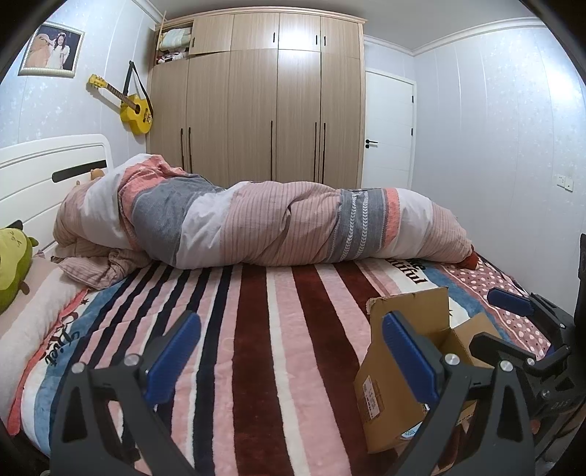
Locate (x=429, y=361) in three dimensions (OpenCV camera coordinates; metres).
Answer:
(0.052, 0.043, 0.065)

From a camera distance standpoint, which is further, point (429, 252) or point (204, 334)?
point (429, 252)

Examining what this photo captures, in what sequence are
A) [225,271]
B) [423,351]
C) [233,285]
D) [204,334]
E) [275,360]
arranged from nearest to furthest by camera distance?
[423,351]
[275,360]
[204,334]
[233,285]
[225,271]

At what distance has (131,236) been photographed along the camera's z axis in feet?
1.862

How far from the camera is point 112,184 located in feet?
1.640

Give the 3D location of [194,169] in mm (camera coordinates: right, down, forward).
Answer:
(-931, -746, 1915)

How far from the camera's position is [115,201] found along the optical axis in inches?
20.14

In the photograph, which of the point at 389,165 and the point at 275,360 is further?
the point at 389,165

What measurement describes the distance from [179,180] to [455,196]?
102.04 inches

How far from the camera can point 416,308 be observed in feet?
0.920

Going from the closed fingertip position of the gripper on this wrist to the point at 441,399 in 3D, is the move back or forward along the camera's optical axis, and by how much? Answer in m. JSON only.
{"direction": "back", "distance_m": 0.084}

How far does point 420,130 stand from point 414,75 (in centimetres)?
85.3

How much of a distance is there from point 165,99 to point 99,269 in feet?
6.231

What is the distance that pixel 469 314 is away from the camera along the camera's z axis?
431mm

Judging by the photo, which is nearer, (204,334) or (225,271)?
(204,334)

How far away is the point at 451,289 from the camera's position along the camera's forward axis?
0.547 metres

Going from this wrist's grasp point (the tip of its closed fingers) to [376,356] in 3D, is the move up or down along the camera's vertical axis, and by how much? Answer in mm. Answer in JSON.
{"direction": "down", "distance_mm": 98}

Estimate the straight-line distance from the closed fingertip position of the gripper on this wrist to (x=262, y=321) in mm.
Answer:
376

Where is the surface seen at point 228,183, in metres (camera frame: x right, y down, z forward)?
(-0.604, -0.608, 2.025)

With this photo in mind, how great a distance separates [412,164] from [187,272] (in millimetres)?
3109

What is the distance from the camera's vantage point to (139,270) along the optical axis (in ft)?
2.133

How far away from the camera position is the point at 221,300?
548 mm

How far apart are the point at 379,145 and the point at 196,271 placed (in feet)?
8.929

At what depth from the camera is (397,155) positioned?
8.544 feet

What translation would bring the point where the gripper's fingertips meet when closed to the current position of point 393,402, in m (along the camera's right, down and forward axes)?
(0.110, 0.131, 0.051)

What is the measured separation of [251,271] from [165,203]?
1.105 feet

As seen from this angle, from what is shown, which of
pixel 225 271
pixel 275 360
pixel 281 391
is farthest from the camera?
pixel 225 271
